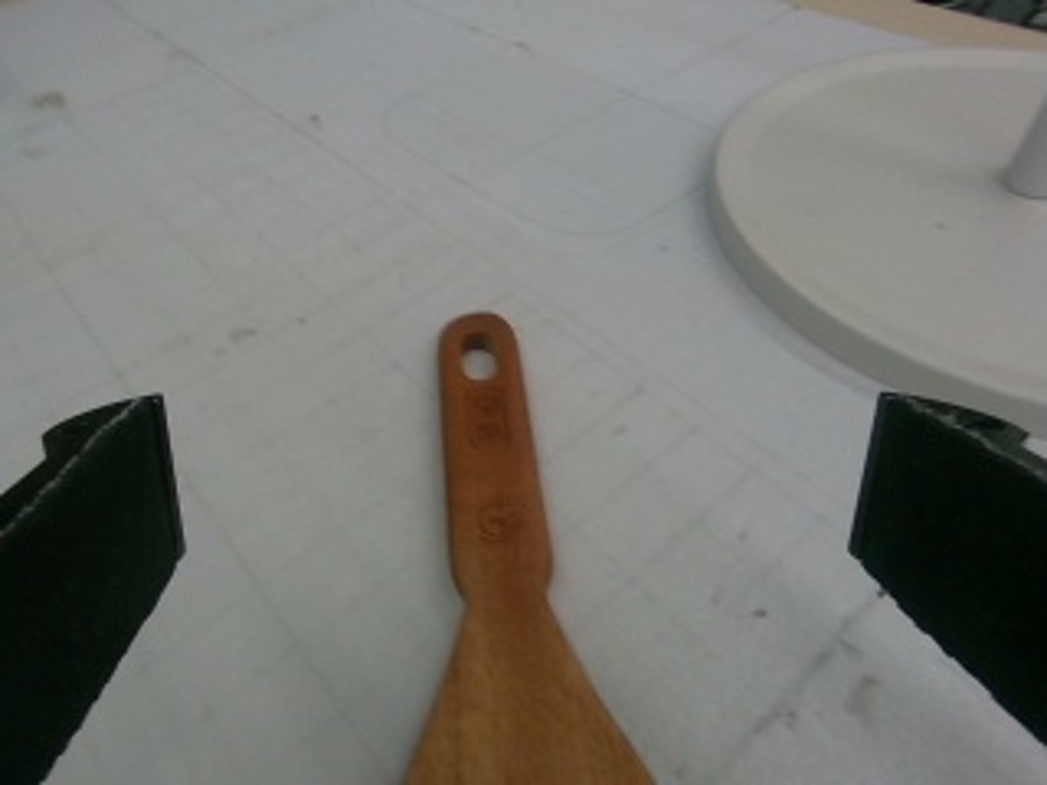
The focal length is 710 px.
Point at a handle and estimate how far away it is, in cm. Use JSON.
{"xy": [498, 531], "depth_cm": 17.4}
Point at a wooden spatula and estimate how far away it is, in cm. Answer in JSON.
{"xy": [521, 727], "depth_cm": 14.6}
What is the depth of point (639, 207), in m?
0.27
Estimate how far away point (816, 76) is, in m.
0.29
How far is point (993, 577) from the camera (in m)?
0.07
